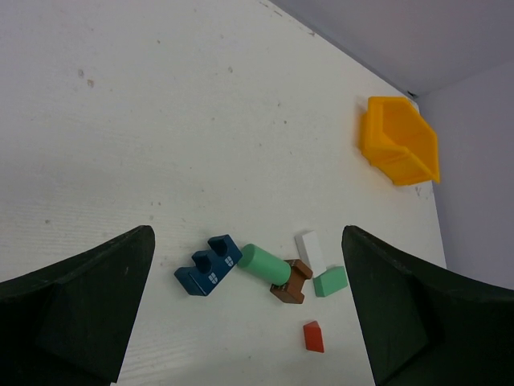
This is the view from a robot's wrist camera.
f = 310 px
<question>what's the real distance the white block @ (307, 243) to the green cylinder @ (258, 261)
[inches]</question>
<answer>4.4</answer>
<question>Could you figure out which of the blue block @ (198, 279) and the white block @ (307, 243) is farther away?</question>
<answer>white block</answer>
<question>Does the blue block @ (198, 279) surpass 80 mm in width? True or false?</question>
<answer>False.</answer>
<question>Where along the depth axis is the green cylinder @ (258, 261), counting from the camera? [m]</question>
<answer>0.339</answer>
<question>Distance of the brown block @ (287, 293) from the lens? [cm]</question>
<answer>35.9</answer>
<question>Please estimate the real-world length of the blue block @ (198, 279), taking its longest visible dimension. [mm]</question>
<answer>64</answer>
